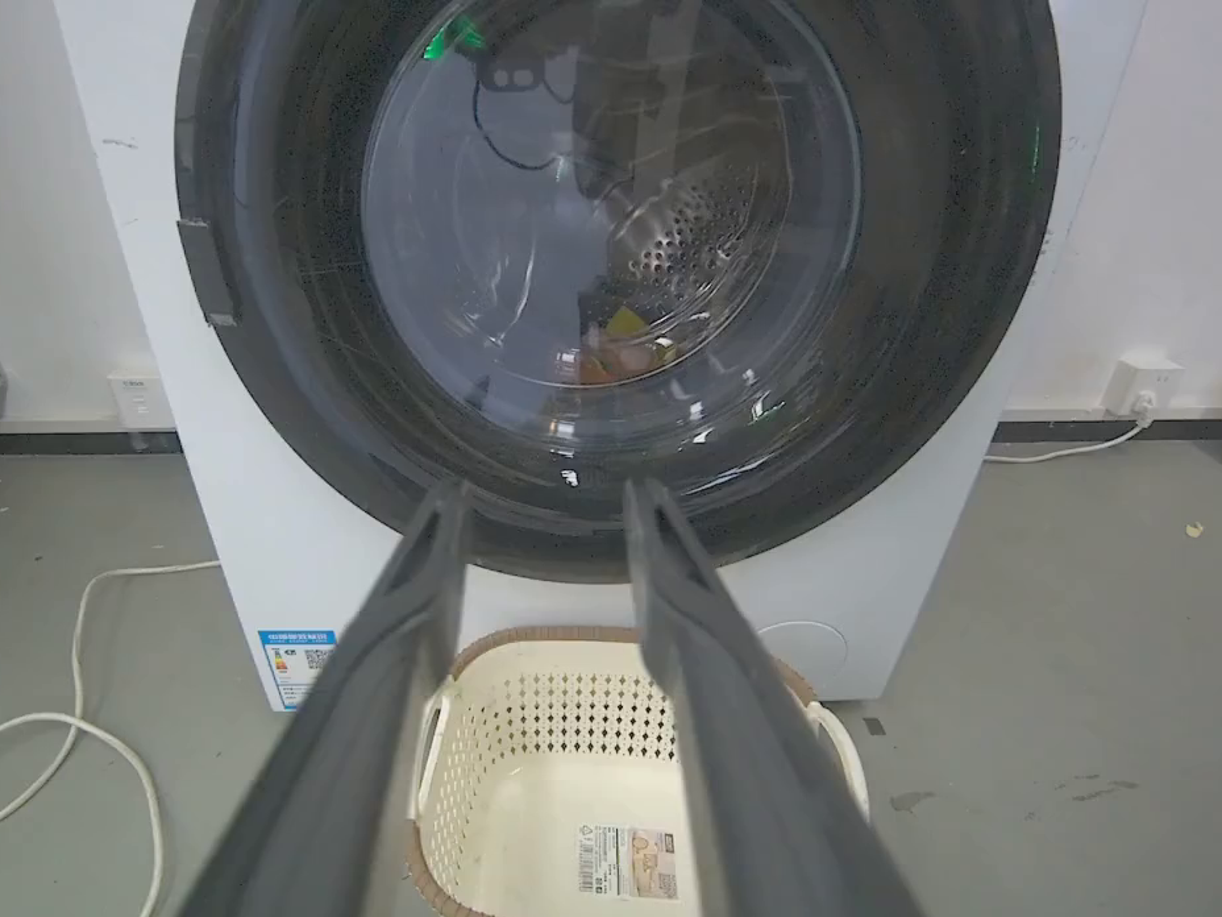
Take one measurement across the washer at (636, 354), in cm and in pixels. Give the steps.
Physical size ~ 59.8 cm
Edges: (157, 354), (1022, 354)
Size in pixels = 1022 - 157 = 865 px
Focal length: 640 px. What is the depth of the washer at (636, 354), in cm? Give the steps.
Depth = focal length * physical size / size in pixels = 640 * 59.8 / 865 = 44.2 cm
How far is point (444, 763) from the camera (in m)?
0.493
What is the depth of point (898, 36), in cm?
32.2
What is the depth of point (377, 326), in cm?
42.8
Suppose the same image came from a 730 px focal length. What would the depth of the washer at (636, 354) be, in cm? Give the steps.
Depth = focal length * physical size / size in pixels = 730 * 59.8 / 865 = 50.5 cm
